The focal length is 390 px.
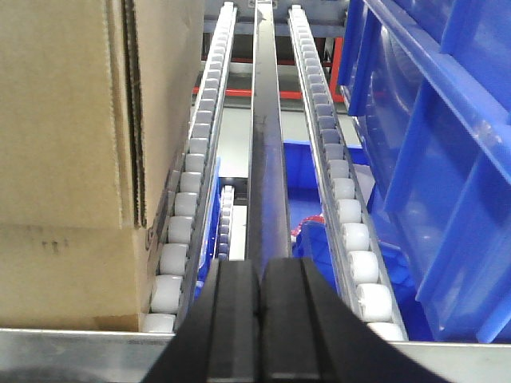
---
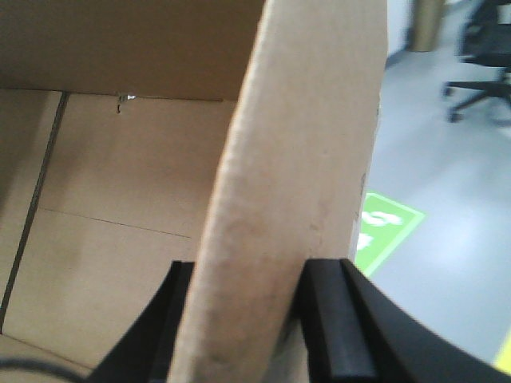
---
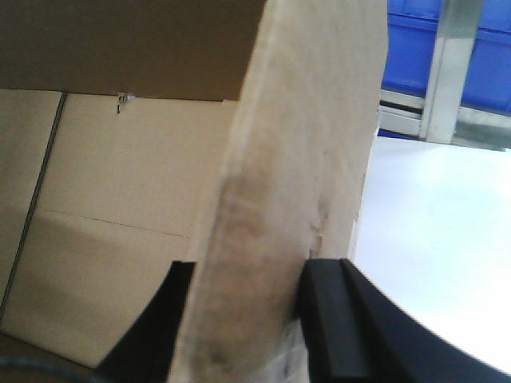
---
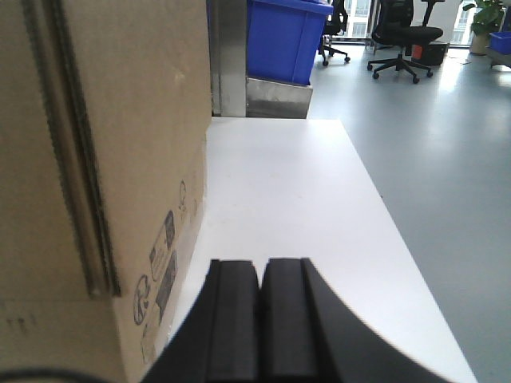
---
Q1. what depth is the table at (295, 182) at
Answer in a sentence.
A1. In this image, the depth of the table at (295, 182) is roughly 54.1 centimetres.

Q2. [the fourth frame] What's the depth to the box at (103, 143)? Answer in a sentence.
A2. From the look of it, the box at (103, 143) is 15.6 centimetres from the camera.

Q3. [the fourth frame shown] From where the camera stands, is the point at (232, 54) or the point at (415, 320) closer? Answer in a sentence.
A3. Depth-wise, of the point at (232, 54) and the point at (415, 320), the nearer is the point at (415, 320).

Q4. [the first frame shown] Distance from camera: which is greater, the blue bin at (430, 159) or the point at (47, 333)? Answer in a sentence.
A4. Between the blue bin at (430, 159) and the point at (47, 333), the more distant from the lens is the blue bin at (430, 159).

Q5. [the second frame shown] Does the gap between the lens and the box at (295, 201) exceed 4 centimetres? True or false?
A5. True.

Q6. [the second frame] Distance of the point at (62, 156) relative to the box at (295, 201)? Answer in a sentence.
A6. A straight line from the box at (295, 201) to the point at (62, 156) would be 37.6 centimetres long.

